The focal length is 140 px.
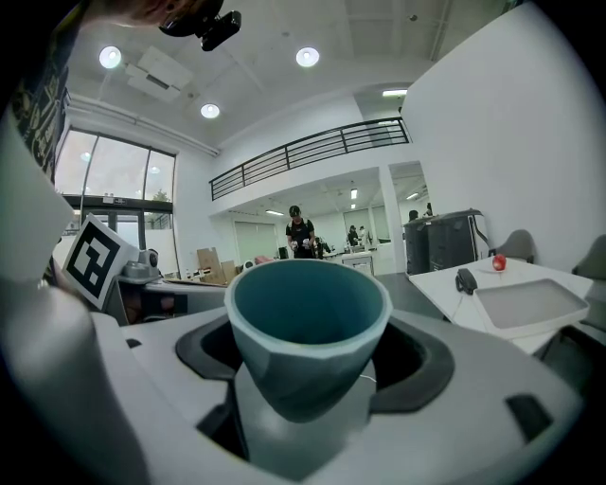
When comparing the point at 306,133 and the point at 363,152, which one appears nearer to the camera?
the point at 363,152

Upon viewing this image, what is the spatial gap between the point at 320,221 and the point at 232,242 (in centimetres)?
438.6

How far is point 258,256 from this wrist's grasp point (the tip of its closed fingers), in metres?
6.44

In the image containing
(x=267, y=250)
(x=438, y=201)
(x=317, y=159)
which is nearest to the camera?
(x=438, y=201)

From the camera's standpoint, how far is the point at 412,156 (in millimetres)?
2396

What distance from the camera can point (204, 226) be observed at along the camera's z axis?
3.92 m

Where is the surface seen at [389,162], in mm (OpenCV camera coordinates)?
(1743, -1611, 2571)

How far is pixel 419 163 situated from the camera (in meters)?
2.39

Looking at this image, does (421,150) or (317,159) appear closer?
(421,150)

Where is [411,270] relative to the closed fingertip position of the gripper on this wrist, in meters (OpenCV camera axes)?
(1.809, 0.494, 2.020)

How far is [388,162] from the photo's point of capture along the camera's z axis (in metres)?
2.58

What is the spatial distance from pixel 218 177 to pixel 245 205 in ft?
4.72

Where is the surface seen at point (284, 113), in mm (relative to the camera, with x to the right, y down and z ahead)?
(-651, -3648, 3350)

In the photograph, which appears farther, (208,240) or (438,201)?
(208,240)

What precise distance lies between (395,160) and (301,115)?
108.93 inches

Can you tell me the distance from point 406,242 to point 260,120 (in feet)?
16.36

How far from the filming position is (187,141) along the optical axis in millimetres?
3090

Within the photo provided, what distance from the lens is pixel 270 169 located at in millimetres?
3553

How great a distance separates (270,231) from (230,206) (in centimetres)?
344.9

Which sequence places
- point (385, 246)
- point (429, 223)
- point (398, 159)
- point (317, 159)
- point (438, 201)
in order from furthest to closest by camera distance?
point (385, 246) → point (317, 159) → point (398, 159) → point (438, 201) → point (429, 223)

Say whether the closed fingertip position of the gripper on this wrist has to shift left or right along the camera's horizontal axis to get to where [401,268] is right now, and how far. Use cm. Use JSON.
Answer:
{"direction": "right", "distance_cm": 198.6}

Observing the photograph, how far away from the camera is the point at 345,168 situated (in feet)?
9.38

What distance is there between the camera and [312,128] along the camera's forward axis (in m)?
3.19

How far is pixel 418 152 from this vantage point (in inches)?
88.87

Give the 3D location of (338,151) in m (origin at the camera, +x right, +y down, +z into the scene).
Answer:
(0.744, -2.073, 3.040)

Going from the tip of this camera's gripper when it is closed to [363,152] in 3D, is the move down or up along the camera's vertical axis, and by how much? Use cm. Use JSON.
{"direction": "up", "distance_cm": 191.2}

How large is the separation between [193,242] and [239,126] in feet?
12.58
